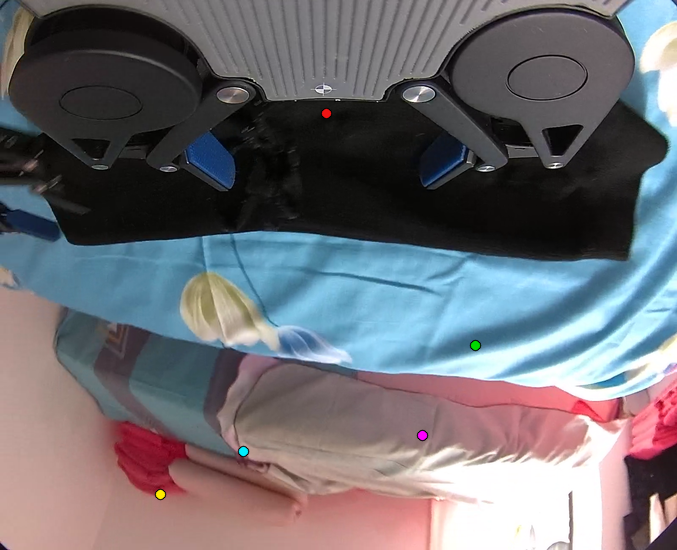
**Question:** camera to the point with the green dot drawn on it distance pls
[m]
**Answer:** It's roughly 0.272 m from the lens.

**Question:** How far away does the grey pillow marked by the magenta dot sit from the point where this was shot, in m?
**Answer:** Its depth is about 0.606 m.

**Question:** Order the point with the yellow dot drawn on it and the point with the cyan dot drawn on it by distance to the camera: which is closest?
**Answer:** The point with the cyan dot drawn on it sits closer.

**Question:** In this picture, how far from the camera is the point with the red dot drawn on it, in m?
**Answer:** I'd estimate 0.176 m.

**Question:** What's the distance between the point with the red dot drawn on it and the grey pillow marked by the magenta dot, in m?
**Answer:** About 0.671 m apart.

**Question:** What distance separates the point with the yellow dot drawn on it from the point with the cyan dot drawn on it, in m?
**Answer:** Estimated: 0.603 m.

